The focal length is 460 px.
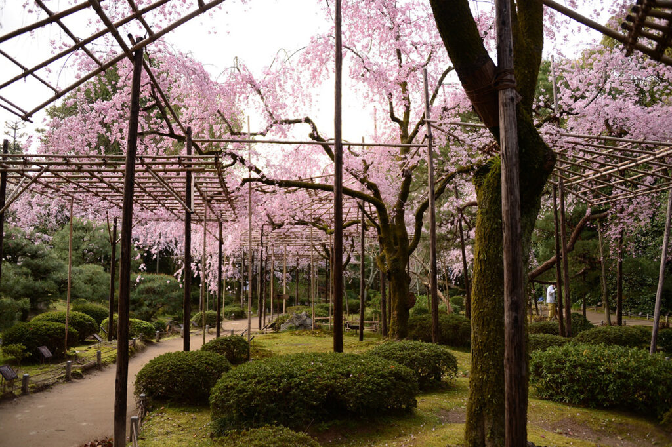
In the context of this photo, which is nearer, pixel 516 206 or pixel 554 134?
pixel 516 206

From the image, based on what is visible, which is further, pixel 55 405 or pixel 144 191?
pixel 144 191

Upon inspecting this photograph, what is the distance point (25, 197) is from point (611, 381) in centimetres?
1861

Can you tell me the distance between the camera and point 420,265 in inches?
1081

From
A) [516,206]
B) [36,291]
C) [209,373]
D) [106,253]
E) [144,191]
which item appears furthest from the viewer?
[106,253]

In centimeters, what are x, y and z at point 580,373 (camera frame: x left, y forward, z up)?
(-407, 765, -251)

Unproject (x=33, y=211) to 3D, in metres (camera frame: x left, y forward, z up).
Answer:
(11.23, 17.03, 0.45)

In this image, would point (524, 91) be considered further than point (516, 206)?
Yes

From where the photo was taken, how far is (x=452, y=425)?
6.18 metres

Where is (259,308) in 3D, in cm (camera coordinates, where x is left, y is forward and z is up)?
(351, 2111, -391)

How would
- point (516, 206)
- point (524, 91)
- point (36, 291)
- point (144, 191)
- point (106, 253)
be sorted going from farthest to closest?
point (106, 253) > point (36, 291) > point (144, 191) > point (524, 91) > point (516, 206)

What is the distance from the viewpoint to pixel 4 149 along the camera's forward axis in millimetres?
8195

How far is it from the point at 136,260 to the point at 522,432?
2181cm

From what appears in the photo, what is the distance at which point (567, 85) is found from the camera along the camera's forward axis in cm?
1898

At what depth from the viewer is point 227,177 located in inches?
568

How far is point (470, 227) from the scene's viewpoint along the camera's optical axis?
1834cm

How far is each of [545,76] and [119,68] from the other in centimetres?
1731

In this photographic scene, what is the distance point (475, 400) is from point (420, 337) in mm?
8775

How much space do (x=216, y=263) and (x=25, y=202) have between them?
11325 millimetres

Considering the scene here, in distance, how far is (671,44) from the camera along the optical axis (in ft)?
9.52

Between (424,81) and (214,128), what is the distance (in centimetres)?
782

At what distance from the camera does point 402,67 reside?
45.4ft

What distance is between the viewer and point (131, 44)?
5.82 metres
